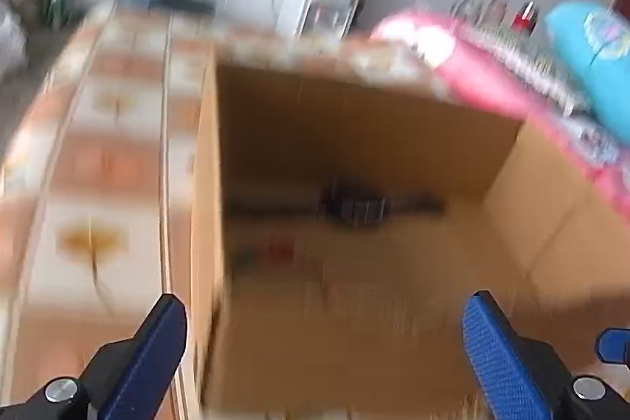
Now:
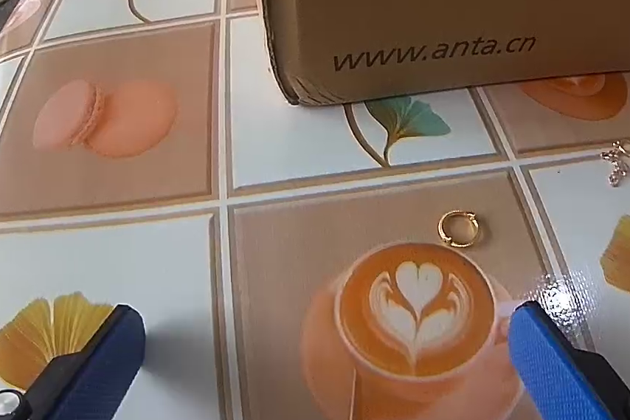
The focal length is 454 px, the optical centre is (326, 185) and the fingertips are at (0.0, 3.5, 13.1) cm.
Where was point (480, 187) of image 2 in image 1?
out of view
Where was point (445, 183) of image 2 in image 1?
out of view
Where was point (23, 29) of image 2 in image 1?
[2, 277]
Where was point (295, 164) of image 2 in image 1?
out of view
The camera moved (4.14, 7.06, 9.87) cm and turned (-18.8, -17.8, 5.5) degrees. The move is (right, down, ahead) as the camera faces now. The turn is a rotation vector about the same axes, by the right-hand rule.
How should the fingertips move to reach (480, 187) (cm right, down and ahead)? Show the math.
Same point in image 1: out of view, so can't triangulate
Depth by eye ≈ 14.0 cm
Right of the camera ≈ 5.0 cm
Down from the camera ≈ 0.1 cm
From the fingertips = (right, down, depth) - fingertips = (5.0, 0.1, 14.0) - (0.0, 3.5, 13.1) = (5.0, -3.4, 0.9) cm
Would closing now pinch that exact spot? no
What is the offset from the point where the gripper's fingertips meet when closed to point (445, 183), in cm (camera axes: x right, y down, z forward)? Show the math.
Same point in image 1: out of view, so can't triangulate
Depth by eye ≈ 14.1 cm
Right of the camera = (x - centre x) * depth / focal length = (445 - 326) * 14.1 / 454 = 3.7 cm
Down from the camera = (y - centre y) * depth / focal length = (183 - 185) * 14.1 / 454 = -0.1 cm
From the fingertips = (right, down, depth) - fingertips = (3.7, -0.1, 14.1) - (0.0, 3.5, 13.1) = (3.7, -3.6, 1.0) cm
Would closing now pinch that exact spot? no
